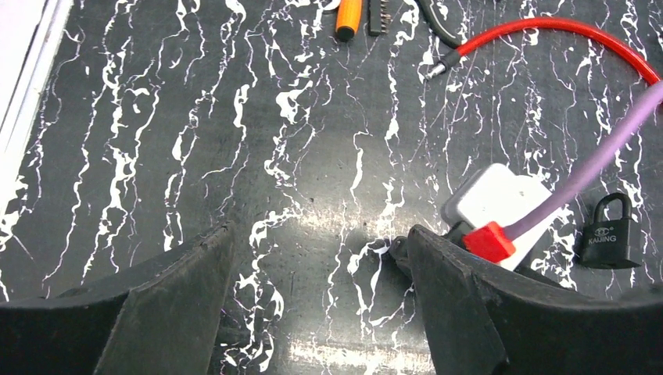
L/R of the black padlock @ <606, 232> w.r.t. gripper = right
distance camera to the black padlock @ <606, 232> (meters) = 0.38
